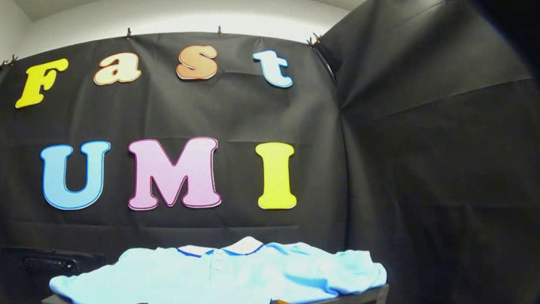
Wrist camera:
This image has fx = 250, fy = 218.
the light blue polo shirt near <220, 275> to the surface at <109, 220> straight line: 71.5 cm
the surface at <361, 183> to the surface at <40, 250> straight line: 117.2 cm
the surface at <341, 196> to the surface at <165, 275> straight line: 91.4 cm
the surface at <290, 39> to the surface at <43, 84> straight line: 138.8 cm
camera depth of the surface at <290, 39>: 137.2 cm
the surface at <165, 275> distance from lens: 25.6 cm
